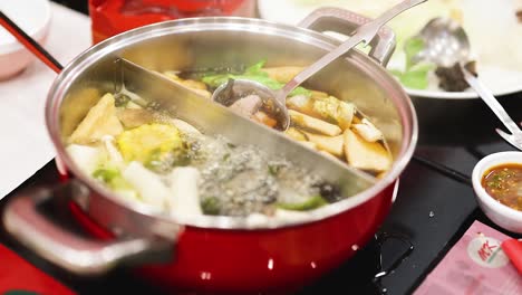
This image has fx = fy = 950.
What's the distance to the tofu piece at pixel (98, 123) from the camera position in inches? About 29.3 inches.
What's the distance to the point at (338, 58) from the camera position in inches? About 30.2 inches.
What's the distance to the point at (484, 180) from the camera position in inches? About 31.1 inches.
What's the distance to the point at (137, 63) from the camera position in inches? About 30.8 inches.
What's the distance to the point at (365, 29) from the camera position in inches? About 30.5 inches.
